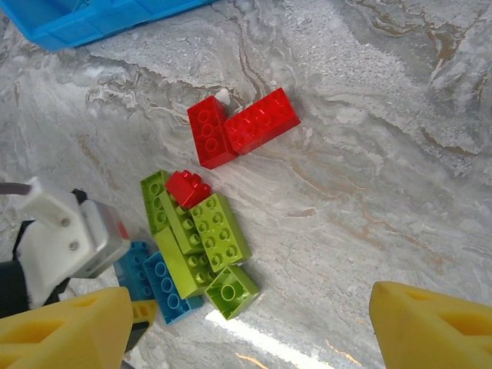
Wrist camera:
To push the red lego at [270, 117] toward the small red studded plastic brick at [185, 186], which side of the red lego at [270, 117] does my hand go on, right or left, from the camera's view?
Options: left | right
right
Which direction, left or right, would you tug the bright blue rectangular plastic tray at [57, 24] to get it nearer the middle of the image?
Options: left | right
right
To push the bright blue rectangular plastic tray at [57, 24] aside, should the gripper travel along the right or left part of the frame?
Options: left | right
left
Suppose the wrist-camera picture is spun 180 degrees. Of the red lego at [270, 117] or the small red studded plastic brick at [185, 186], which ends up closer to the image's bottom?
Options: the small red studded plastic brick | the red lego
the red lego
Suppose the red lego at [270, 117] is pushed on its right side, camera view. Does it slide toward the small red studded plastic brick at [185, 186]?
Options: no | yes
yes
